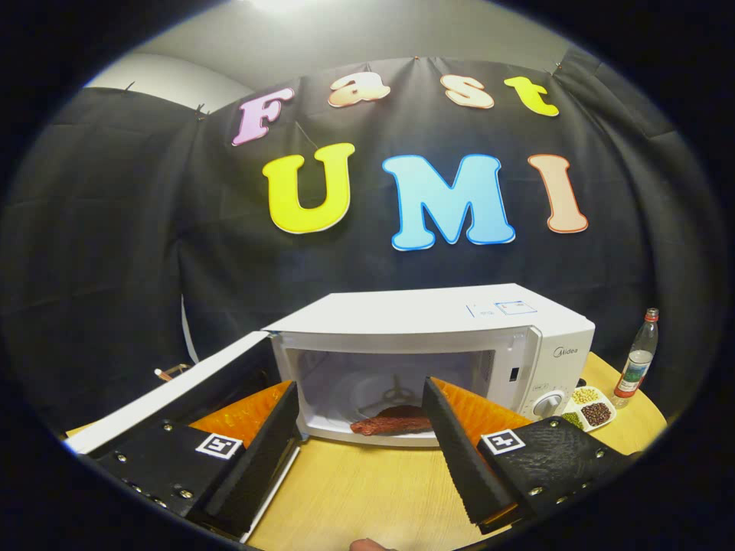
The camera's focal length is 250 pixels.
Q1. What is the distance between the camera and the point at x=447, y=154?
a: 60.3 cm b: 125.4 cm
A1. a

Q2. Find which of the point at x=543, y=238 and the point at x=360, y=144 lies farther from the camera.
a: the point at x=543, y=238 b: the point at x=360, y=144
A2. b

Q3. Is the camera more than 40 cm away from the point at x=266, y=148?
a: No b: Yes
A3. b

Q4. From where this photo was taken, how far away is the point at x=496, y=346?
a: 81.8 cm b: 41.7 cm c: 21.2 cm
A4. c

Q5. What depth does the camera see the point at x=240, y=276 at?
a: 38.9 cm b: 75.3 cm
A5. b

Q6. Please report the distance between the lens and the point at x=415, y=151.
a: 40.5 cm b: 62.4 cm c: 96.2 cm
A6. b

